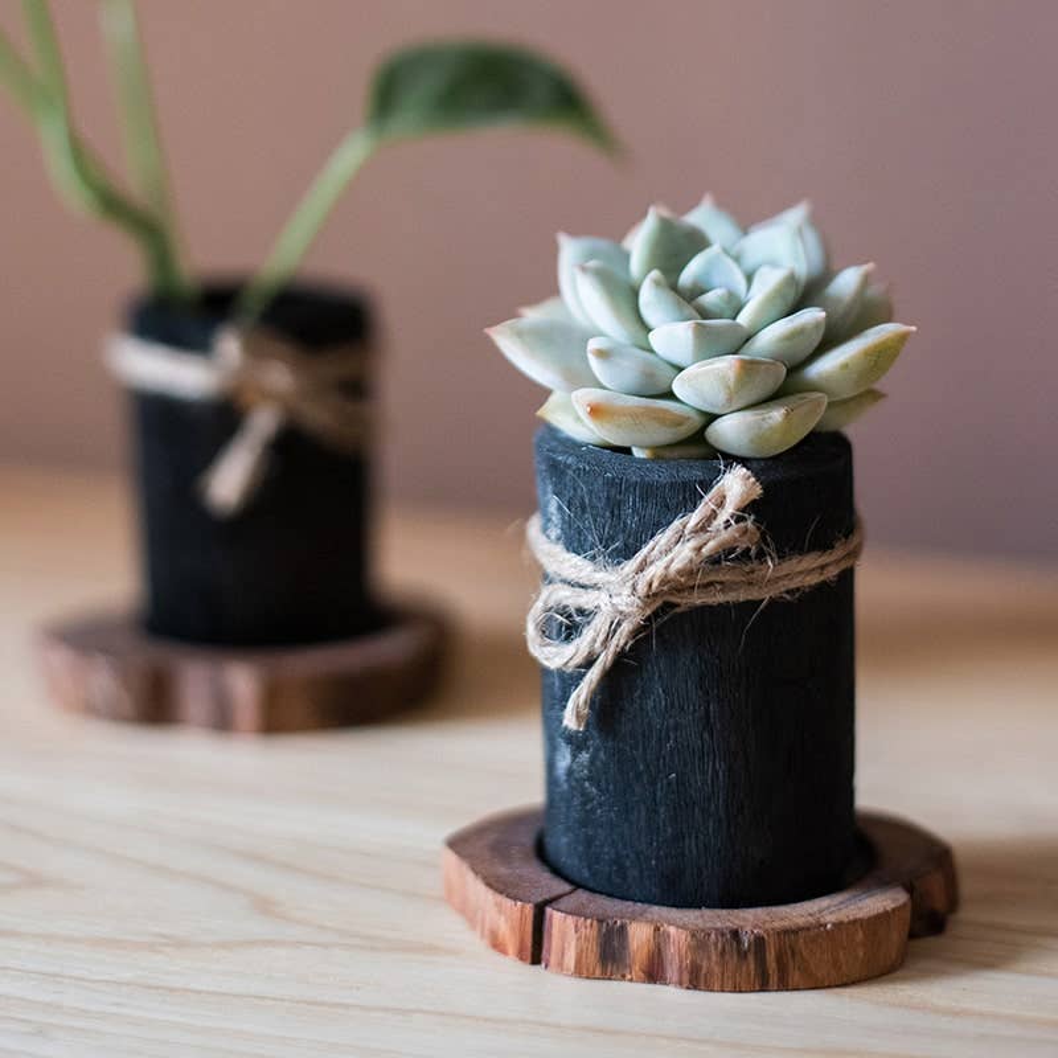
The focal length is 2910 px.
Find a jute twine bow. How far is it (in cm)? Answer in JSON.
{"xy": [663, 582], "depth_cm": 45.6}
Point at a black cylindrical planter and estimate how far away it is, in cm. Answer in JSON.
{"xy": [706, 697], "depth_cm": 46.4}
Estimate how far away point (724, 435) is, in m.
0.457
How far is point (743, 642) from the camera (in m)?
0.462
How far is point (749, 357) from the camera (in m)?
0.449
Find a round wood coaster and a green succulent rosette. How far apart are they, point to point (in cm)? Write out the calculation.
Round wood coaster: at (701, 935), depth ~ 46.3 cm
Green succulent rosette: at (705, 335), depth ~ 45.3 cm
Difference in the image plane ~ 9.5 cm
Depth difference = 46.3 - 45.3 = 1.0 cm
Straight-line distance = sqrt(difference in the image plane**2 + depth difference**2) = sqrt(9.5**2 + 1.0**2) = 9.6 cm
